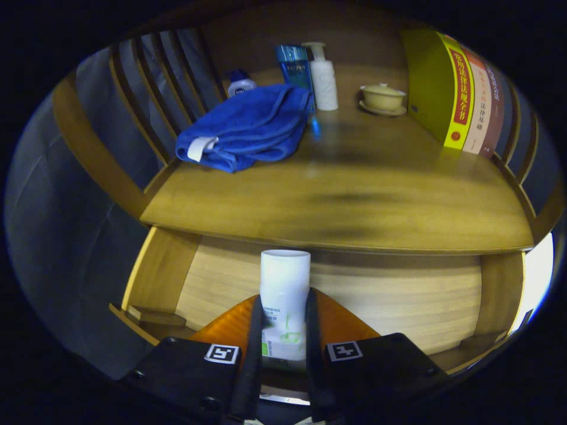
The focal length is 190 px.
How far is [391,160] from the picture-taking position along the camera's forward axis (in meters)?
0.227

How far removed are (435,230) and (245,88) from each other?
45.3cm

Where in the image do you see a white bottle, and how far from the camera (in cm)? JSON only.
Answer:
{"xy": [284, 295], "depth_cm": 11.3}

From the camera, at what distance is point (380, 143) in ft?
0.843

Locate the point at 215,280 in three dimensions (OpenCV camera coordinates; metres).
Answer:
(-0.121, 0.136, 0.308)

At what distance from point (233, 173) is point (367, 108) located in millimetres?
308

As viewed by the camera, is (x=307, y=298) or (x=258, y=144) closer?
(x=307, y=298)

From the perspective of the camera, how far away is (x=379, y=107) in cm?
29.4

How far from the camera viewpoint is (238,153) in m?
0.231

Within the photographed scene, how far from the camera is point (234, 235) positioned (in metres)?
0.202

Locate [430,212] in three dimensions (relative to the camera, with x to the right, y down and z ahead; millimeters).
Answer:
(159, -2, 166)

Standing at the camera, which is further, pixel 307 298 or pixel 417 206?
pixel 417 206

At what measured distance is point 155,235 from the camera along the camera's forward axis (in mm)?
251

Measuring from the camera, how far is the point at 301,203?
208 mm

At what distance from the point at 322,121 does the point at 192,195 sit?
27.9cm

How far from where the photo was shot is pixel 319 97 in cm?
33.5

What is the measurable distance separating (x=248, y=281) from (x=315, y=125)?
338 millimetres

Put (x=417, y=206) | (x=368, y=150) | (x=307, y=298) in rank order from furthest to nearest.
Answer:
(x=368, y=150)
(x=417, y=206)
(x=307, y=298)
